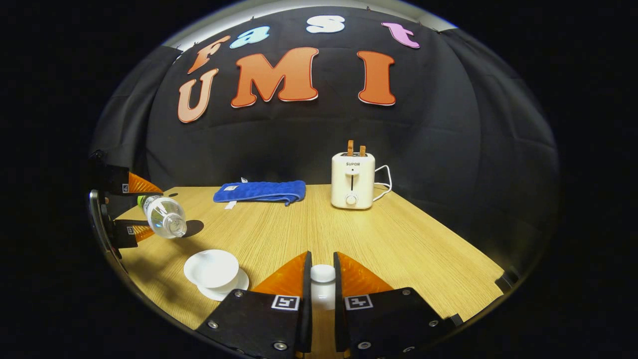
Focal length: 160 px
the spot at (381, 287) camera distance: 79 mm
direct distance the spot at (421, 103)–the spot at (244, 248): 866 mm
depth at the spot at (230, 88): 513 mm
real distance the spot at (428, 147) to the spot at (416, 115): 174 mm
